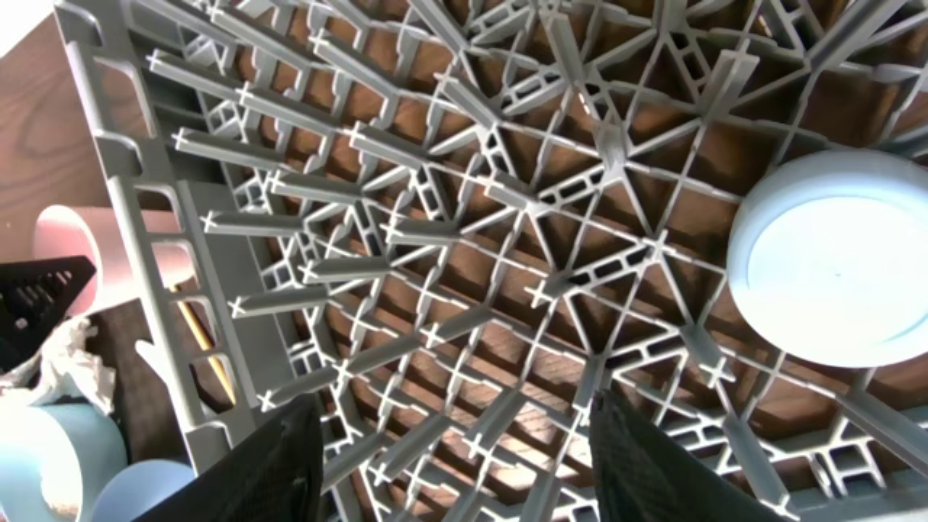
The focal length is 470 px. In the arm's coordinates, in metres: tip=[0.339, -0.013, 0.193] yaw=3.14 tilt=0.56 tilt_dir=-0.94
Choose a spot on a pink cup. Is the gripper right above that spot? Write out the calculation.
Pink cup: pixel (76, 231)
Spot straight below the gripper: (574, 323)
Gap right in the picture ≈ -0.333 m
Gap up in the picture ≈ 0.055 m
Picture right, in the arm's axes = (cos(yaw), sin(yaw)) = (cos(3.14), sin(3.14)) = (-1.000, 0.002)
Picture up, in the arm's axes = (-sin(yaw), cos(yaw)) = (-0.002, -1.000)
Move = gap right · picture right + gap up · picture up = -0.333 · (-1.000, 0.002) + 0.055 · (-0.002, -1.000) = (0.333, -0.056) m
New position = tip + move = (0.339, -0.013) + (0.333, -0.056) = (0.672, -0.069) m
Length of the move = √(0.333² + (-0.056)²) = 0.338 m
Lined up (within 0.02 m)? 0.338 ≥ 0.02, so no
